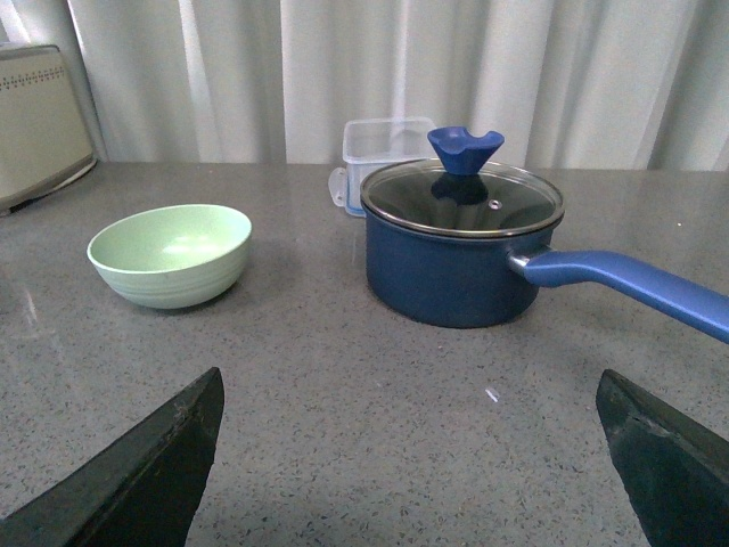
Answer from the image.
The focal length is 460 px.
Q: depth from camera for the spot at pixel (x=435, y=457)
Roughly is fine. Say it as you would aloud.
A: Two hundred fifty-eight millimetres.
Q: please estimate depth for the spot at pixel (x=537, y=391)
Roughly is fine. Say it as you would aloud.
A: Three hundred four millimetres.
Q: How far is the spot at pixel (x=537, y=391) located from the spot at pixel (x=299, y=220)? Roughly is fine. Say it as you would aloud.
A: Three hundred forty-five millimetres.
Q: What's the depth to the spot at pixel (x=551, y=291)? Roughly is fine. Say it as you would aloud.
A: Four hundred seven millimetres.
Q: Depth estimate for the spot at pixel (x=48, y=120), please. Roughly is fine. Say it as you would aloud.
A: Six hundred twenty-three millimetres.
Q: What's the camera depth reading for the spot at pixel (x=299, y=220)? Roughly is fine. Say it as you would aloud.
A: Five hundred forty-seven millimetres.
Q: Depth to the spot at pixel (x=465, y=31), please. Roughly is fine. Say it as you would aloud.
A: Six hundred forty-seven millimetres.
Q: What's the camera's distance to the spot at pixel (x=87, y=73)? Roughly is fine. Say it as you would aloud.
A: Six hundred eighty millimetres.
